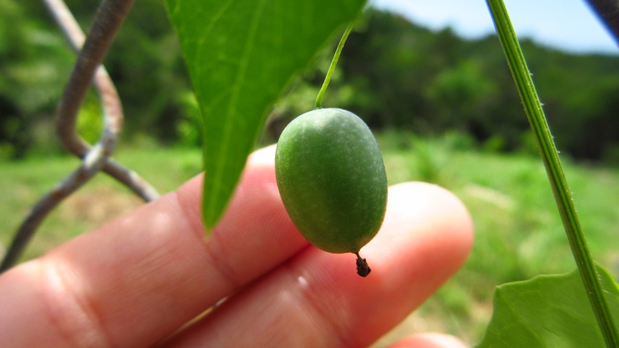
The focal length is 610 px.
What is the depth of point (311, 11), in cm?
5.1
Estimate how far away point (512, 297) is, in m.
0.078
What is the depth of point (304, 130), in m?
0.072
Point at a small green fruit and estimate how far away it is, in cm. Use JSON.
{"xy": [333, 180], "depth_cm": 7.1}
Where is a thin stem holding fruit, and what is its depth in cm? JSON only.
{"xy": [333, 65], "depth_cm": 6.9}
